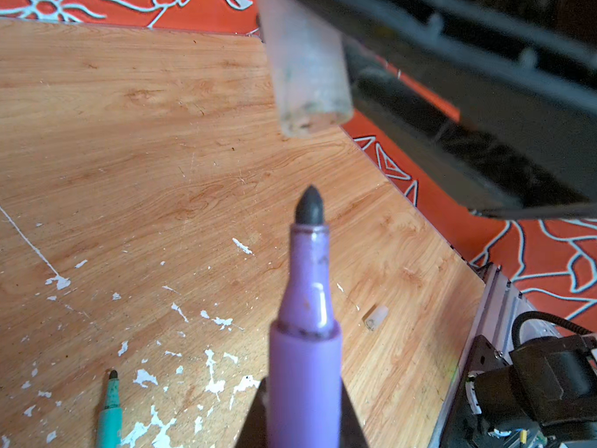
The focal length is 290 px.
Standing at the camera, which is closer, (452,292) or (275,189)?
(275,189)

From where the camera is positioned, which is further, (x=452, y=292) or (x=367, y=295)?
(x=452, y=292)

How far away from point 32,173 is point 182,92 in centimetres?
24.4

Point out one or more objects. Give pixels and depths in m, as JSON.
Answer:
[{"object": "thick purple felt-tip marker", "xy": [306, 362], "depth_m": 0.055}, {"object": "wood among white flecks", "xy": [163, 441], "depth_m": 0.229}, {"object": "slim green marker", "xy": [108, 436], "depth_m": 0.073}]

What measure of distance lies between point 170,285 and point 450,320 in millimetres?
406

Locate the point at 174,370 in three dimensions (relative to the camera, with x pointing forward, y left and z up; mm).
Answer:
(257, 109, -120)

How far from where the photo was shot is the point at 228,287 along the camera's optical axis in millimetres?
322

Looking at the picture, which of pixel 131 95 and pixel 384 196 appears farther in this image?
pixel 384 196

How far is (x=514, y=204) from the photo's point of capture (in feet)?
0.248

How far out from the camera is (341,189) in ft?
1.705

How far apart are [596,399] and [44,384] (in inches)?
18.44

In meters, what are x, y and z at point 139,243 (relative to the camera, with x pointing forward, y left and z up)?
(0.304, 0.164, -0.018)

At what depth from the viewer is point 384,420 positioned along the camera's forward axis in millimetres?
321

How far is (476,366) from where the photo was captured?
16.62 inches

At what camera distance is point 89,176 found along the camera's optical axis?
0.319m

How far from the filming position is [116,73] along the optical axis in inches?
16.58

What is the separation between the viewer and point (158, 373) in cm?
25.1

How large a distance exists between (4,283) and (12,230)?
4.9 centimetres
